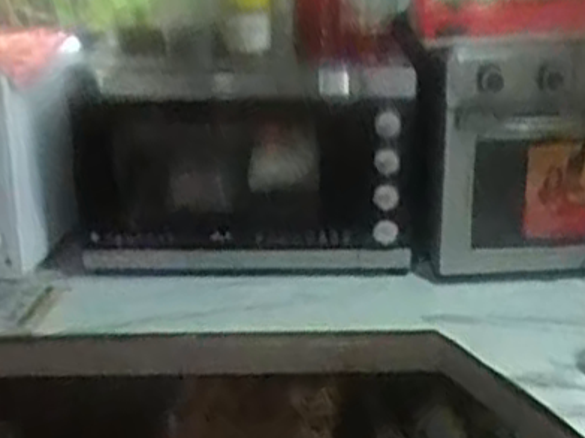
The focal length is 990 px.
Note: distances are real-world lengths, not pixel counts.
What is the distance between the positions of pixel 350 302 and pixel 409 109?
345 mm

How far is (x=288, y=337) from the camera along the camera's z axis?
59.29 inches

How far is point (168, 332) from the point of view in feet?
5.063

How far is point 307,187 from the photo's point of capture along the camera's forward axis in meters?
2.024

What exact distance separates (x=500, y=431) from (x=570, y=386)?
63.4cm

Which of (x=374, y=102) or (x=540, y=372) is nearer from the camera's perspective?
(x=540, y=372)

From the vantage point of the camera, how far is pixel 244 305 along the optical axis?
1.627 meters

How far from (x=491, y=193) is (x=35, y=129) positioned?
796 millimetres

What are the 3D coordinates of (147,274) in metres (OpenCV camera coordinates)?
(-0.249, 0.095, 1.708)

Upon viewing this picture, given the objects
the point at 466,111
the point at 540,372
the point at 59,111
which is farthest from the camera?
the point at 59,111

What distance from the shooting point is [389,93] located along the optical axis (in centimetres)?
165.2

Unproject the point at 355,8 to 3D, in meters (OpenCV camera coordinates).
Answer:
(0.108, -0.363, 1.700)

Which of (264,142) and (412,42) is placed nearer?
(412,42)

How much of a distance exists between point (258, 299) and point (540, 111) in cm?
54.9

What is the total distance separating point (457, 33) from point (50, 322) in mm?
812

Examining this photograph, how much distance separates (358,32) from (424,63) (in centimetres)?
12.4

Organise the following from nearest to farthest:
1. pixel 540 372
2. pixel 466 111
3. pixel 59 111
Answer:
pixel 540 372 < pixel 466 111 < pixel 59 111

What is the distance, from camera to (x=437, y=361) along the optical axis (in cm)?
153.2

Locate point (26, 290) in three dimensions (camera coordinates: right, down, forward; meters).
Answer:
(-0.449, 0.122, 1.688)

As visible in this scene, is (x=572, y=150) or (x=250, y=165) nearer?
(x=572, y=150)

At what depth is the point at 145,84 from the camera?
215.1cm

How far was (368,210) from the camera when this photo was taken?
168.8 centimetres

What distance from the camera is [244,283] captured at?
1.710 m
